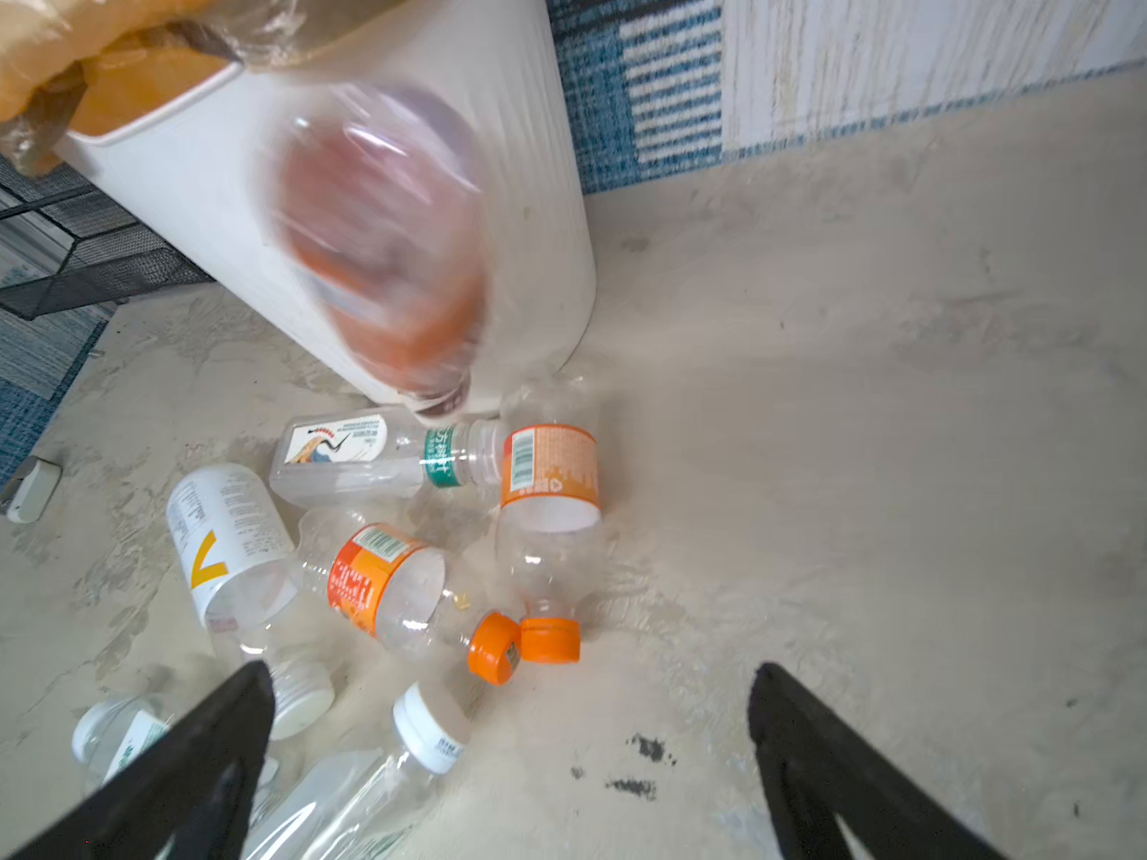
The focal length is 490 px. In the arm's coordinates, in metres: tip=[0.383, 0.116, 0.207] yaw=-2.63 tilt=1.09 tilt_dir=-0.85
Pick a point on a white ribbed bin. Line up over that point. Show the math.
White ribbed bin: at (178, 165)
Where the gripper would land: (645, 739)
Offset right in the picture ~ -0.111 m
Offset up in the picture ~ 0.164 m
Picture right, in the arm's axes = (cos(yaw), sin(yaw)) = (cos(-2.63), sin(-2.63)) = (-0.872, -0.490)
Picture up, in the arm's axes = (-sin(yaw), cos(yaw)) = (0.490, -0.872)
Move = offset right * picture right + offset up * picture up = -0.111 * (-0.872, -0.490) + 0.164 * (0.490, -0.872) = (0.177, -0.089) m
New position = tip + move = (0.383, 0.116) + (0.177, -0.089) = (0.560, 0.027) m
Distance to move = sqrt(0.177**2 + (-0.089)**2) = 0.198 m
Lined up to begin with (within 0.02 m)? 0.198 >= 0.02, so no
